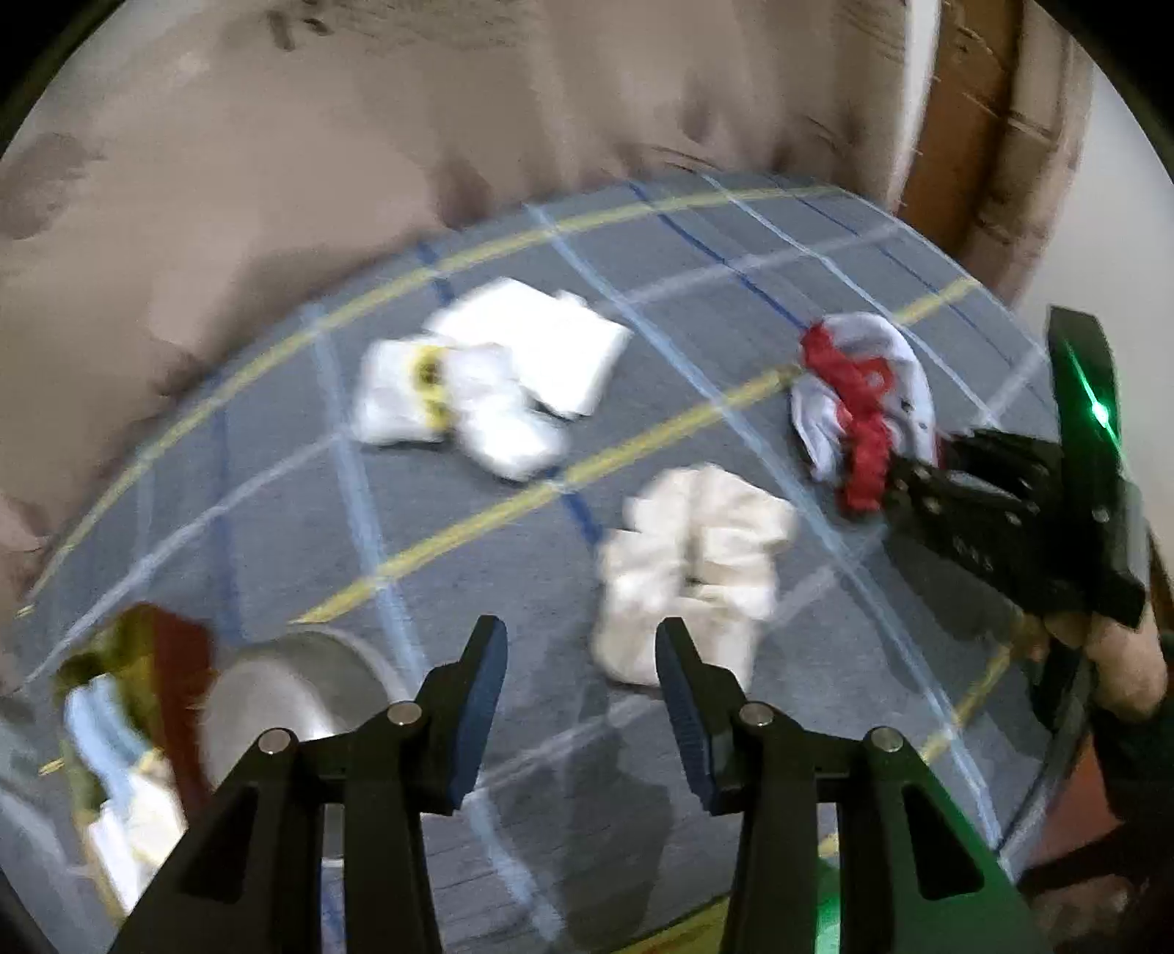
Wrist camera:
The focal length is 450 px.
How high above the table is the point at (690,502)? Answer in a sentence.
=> Measured up from the table, the point at (690,502) is at 1.3 in.
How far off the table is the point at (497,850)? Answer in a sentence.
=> The point at (497,850) is 0.0 in above the table.
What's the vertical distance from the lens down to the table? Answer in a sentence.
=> The camera is 7.7 in above the table.
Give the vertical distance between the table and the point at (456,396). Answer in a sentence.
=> The point at (456,396) is 1.4 in above the table.
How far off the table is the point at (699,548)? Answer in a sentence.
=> Measured up from the table, the point at (699,548) is at 1.2 in.
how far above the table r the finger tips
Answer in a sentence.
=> To bring its tips level with the table, the hand must descend 2.6 in.
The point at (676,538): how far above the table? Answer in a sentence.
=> The point at (676,538) is 1.3 in above the table.
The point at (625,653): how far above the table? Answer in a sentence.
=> Relative to the table, the height of the point at (625,653) is 0.8 in.
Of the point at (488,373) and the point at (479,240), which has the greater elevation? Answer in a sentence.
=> The one that's higher is the point at (488,373).
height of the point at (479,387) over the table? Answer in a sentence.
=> Relative to the table, the height of the point at (479,387) is 1.5 in.
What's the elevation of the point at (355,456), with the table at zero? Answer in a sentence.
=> Relative to the table, the height of the point at (355,456) is 0.0 in.
